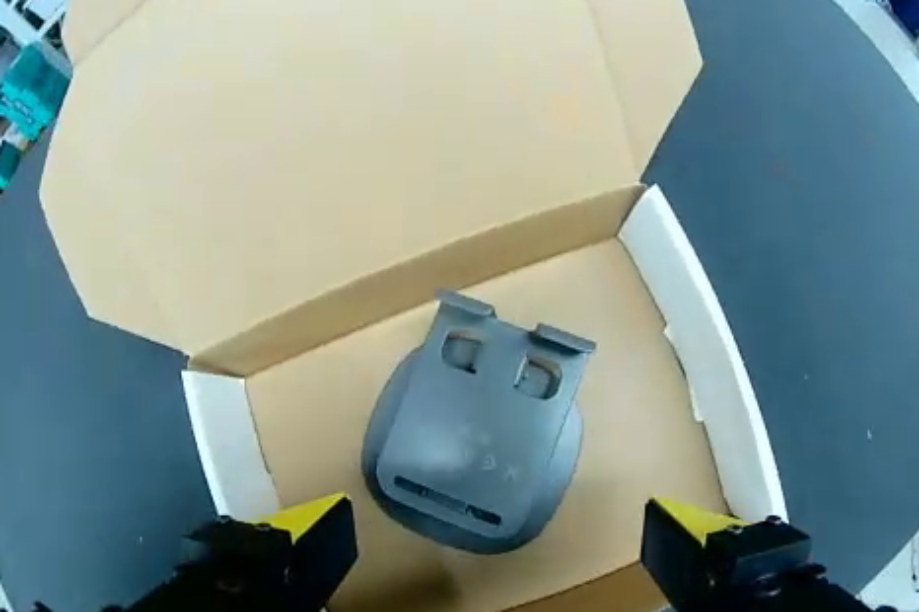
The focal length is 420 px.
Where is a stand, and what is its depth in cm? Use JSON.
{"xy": [474, 445], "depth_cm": 14.3}
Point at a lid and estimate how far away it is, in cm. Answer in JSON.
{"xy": [361, 87], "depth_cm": 10.3}
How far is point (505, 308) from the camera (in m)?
0.17
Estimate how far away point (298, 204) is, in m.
0.12
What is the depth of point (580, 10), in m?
0.10
